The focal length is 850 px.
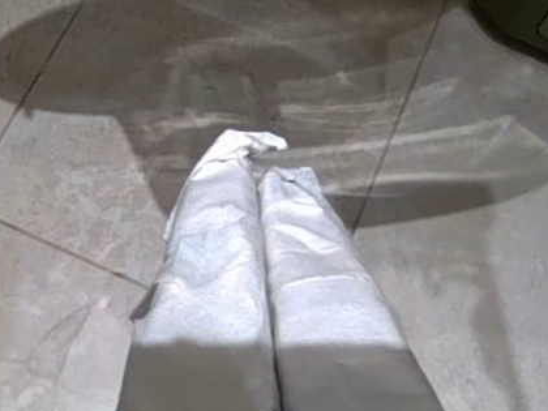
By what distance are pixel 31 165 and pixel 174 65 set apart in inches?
6.97

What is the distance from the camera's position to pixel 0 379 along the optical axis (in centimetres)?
72.8

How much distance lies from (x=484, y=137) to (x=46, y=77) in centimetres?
44.0

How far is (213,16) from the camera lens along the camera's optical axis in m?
0.896

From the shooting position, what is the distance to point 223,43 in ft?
2.903

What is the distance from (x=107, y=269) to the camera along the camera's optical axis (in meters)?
0.778

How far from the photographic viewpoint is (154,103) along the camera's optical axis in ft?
2.785

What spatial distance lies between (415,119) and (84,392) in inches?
16.45

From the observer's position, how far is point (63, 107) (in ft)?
2.741

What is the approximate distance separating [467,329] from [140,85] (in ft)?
1.283

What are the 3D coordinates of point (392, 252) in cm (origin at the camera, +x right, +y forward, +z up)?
(10.7, 81.7, -4.4)

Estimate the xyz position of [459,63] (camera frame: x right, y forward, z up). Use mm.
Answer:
(186, 907, 145)

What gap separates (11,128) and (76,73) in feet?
0.287

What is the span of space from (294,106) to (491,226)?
0.726 feet

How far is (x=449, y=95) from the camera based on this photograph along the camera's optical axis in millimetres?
890

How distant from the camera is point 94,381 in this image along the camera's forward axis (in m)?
0.737

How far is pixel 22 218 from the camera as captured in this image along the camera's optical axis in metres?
0.787

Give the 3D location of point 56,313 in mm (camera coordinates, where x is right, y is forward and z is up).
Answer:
(-198, 756, -98)
